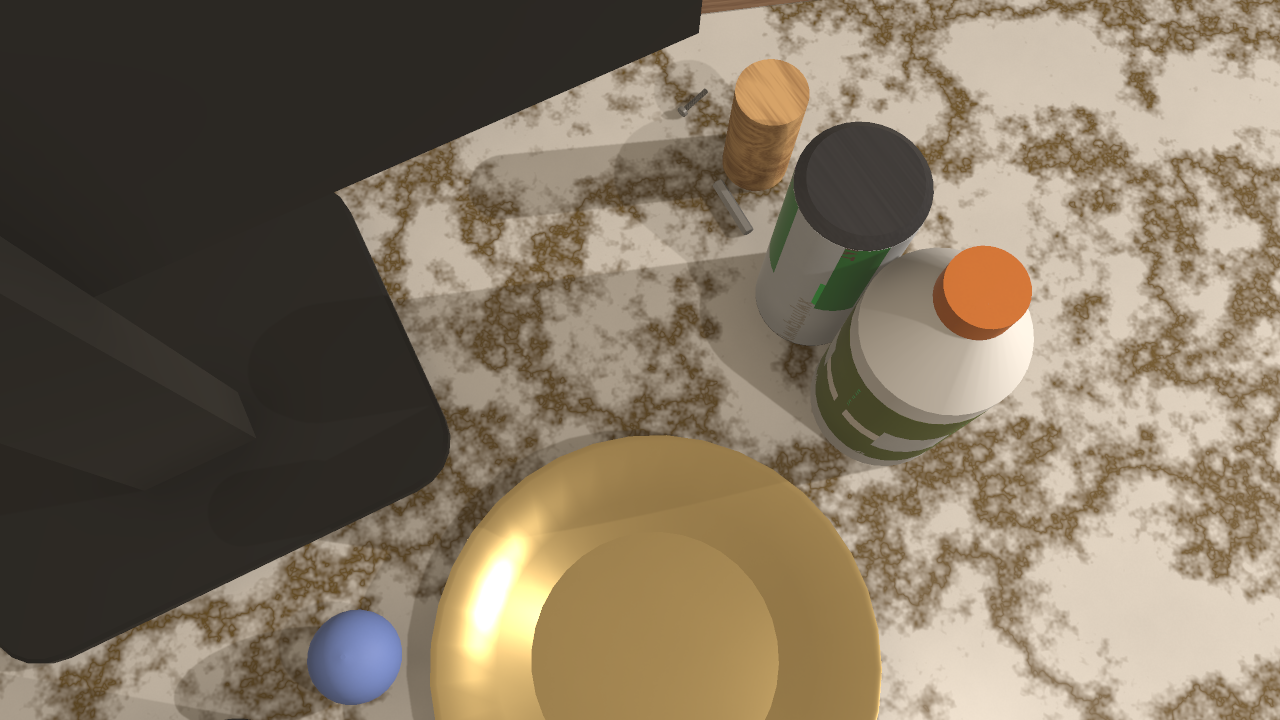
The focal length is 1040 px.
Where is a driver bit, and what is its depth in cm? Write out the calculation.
Location: (733, 207)
Opposite edges: (716, 181), (749, 232)
Size in pixels = √((749 - 716)² + (232 - 181)²) = 61 px
Real size ≈ 3.2 cm
Distance = focal length · real size / size in pixels = 1040 · 3.2 / 61 = 54.6 cm
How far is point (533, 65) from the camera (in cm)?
36.0
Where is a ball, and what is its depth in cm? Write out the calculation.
Location: (354, 657)
Opposite edges: (307, 657), (401, 657)
Size in pixels = 401 - 307 = 94 px
Real size ≈ 3.9 cm
Distance = focal length · real size / size in pixels = 1040 · 3.9 / 94 = 43.1 cm
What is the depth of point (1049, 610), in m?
0.48
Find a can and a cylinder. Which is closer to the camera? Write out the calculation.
Can: at (840, 227), depth ≈ 38.3 cm
Cylinder: at (764, 123), depth ≈ 46.7 cm
Depths: 38.3 < 46.7
Answer: can
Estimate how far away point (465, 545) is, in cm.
46.1
